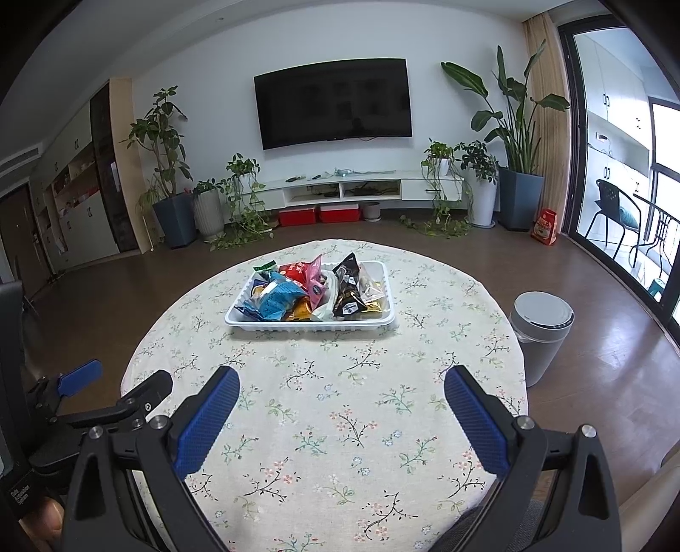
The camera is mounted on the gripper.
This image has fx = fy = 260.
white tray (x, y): (310, 327)
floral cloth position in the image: (340, 403)
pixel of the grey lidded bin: (541, 335)
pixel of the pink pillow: can't see any pink pillow
